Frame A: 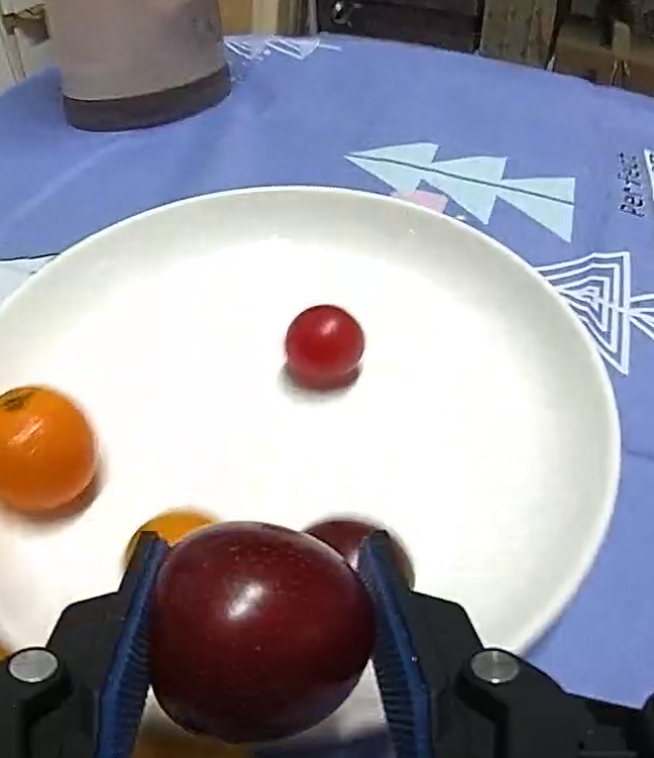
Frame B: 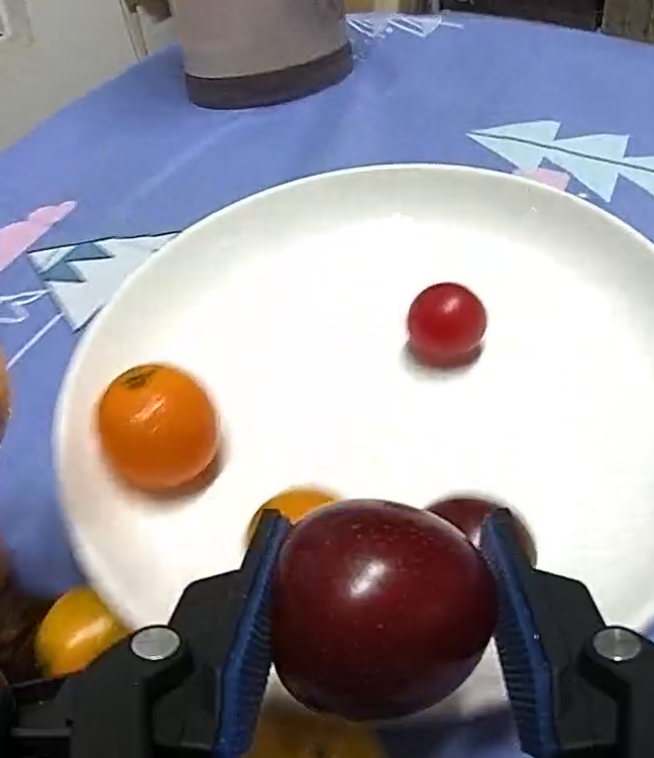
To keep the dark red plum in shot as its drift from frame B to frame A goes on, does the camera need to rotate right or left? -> Left
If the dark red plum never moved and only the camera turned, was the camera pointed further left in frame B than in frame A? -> Yes
